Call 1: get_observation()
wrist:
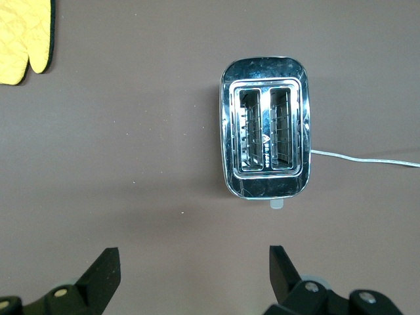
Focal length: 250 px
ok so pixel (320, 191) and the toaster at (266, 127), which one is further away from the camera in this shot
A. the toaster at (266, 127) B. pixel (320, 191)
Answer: B
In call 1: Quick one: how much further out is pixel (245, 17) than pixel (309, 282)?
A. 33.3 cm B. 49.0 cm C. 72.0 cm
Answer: B
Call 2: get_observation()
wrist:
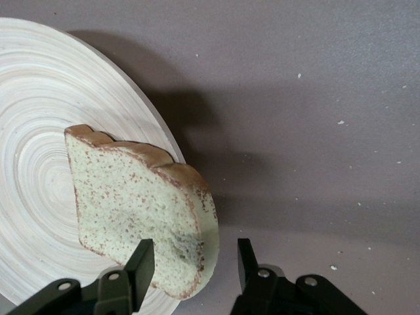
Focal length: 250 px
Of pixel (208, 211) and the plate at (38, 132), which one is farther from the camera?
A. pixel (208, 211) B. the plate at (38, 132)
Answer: B
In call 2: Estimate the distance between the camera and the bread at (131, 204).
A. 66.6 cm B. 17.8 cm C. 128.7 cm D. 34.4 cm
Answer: B
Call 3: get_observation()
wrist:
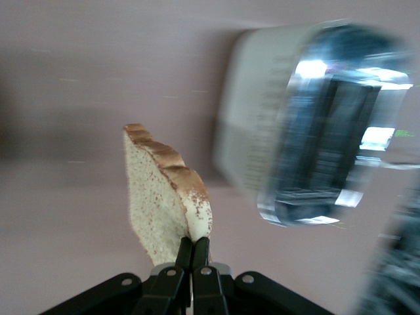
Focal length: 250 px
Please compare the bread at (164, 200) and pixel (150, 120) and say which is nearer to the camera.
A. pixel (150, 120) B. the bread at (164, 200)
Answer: B
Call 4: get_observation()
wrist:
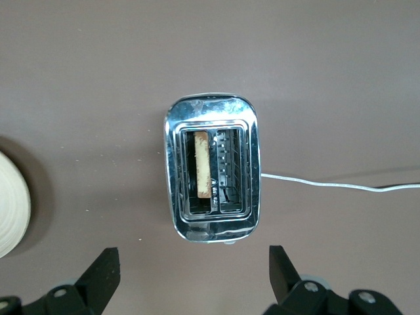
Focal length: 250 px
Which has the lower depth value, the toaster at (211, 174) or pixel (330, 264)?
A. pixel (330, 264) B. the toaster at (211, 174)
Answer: B
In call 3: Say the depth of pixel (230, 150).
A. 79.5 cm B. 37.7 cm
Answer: B
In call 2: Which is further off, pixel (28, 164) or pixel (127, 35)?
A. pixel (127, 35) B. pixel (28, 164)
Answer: B
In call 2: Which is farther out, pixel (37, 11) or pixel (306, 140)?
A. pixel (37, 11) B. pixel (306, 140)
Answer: A
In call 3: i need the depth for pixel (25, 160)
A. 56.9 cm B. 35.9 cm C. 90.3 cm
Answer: B
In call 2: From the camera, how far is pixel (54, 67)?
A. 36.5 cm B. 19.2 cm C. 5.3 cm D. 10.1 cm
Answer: B
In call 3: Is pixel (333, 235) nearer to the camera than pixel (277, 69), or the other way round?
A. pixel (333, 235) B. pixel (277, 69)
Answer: B
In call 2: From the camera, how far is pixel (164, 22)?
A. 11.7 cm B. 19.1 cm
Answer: B
